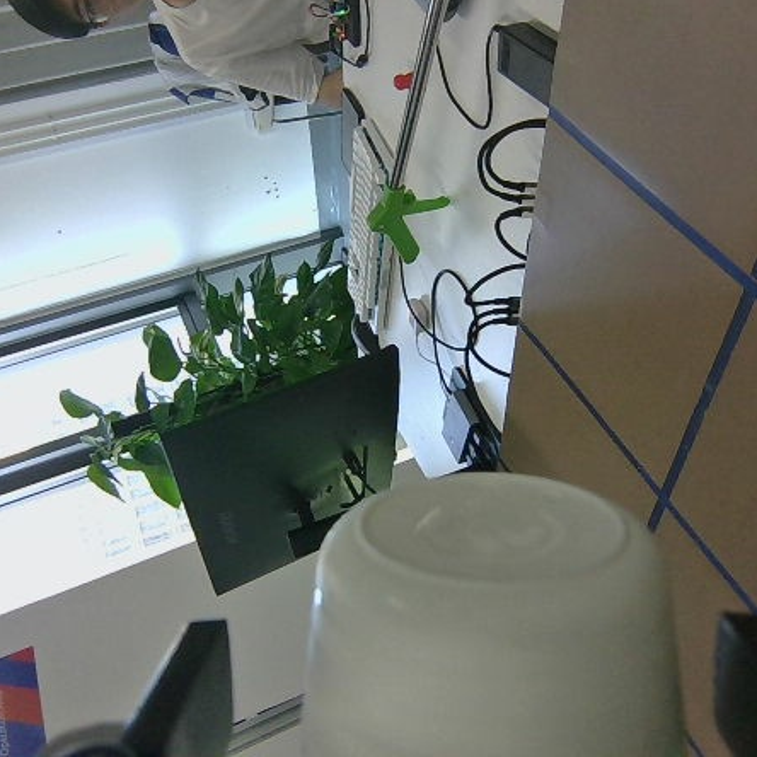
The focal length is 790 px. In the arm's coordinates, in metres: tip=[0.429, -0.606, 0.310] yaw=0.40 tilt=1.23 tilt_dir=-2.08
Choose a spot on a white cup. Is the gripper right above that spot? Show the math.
White cup: pixel (491, 612)
Going straight down, the gripper lands at: (640, 556)
Error right in the image ≈ 0.018 m (measured parallel to the ground, though from here the point appears left of the landing spot)
Error up in the image ≈ 0.041 m (measured parallel to the ground, though from here the point appears below the landing spot)
Image right, in the arm's axes = (cos(yaw), sin(yaw)) = (cos(0.40), sin(0.40)) = (0.921, 0.389)
Image up, in the arm's axes = (-sin(yaw), cos(yaw)) = (-0.389, 0.921)
Move = error right × image right + error up × image up = 0.018 × (0.921, 0.389) + 0.041 × (-0.389, 0.921) = (0.001, 0.045) m
Goal = tip + move = (0.429, -0.606) + (0.001, 0.045) = (0.430, -0.561) m
Length of the move = √(0.001² + 0.045²) = 0.045 m
Lined up (within 0.02 m)? 0.045 ≥ 0.02, so no
